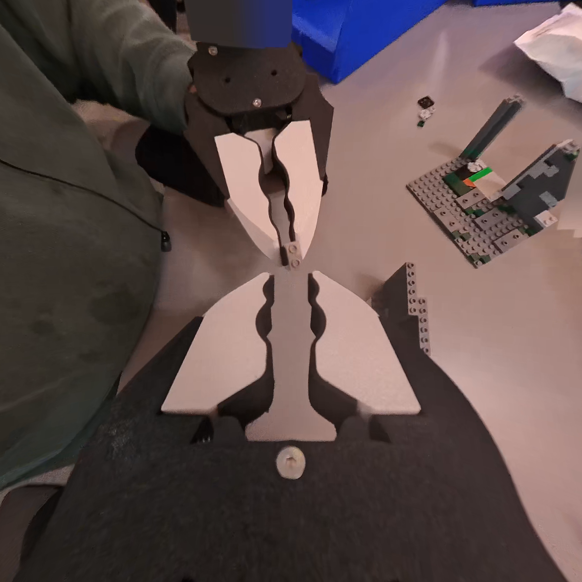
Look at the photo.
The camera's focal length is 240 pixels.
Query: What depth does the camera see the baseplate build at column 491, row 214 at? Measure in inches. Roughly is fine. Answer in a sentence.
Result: The baseplate build at column 491, row 214 sits about 11 inches away.
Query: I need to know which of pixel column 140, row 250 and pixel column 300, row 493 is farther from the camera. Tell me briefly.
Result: Looks like pixel column 140, row 250.
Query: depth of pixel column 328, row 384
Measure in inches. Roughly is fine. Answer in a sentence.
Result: Pixel column 328, row 384 sits about 3 inches away.
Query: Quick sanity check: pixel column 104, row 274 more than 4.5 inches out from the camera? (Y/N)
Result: Y
